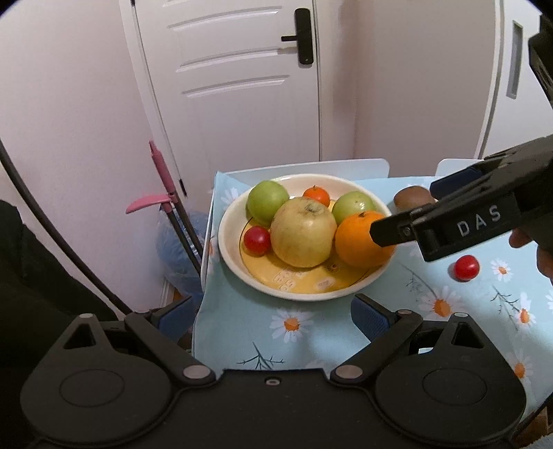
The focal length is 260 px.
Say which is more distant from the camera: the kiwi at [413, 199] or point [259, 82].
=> point [259, 82]
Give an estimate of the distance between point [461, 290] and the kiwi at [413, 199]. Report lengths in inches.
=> 5.5 inches
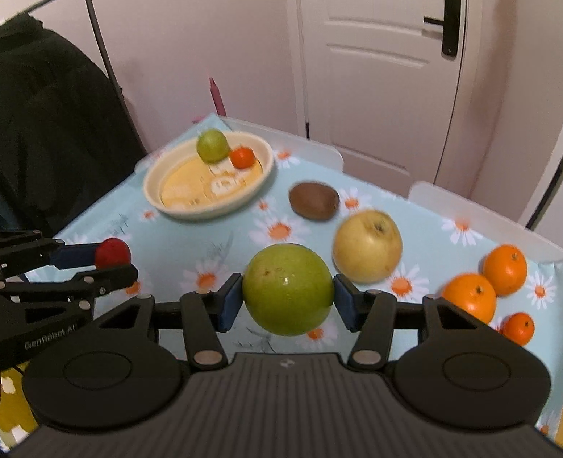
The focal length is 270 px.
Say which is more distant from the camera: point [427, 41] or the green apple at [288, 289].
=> point [427, 41]
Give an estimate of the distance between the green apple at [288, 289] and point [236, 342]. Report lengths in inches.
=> 6.0 inches
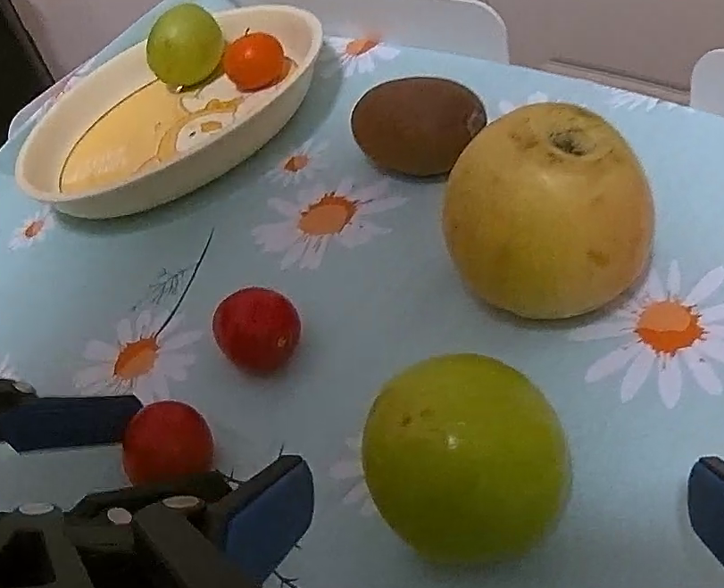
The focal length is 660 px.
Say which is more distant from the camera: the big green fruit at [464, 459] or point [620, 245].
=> point [620, 245]
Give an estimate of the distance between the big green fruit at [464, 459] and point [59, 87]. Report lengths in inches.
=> 16.3 inches
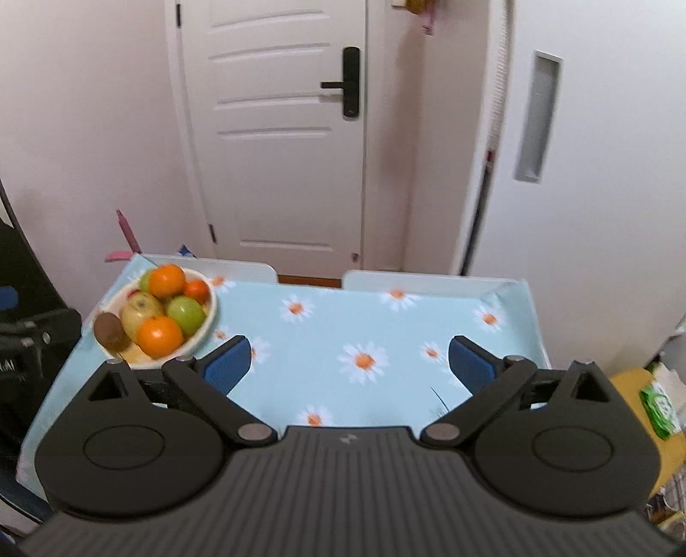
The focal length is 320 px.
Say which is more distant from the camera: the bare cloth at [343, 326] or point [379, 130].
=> point [379, 130]
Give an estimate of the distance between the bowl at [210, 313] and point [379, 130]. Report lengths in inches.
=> 39.6 inches
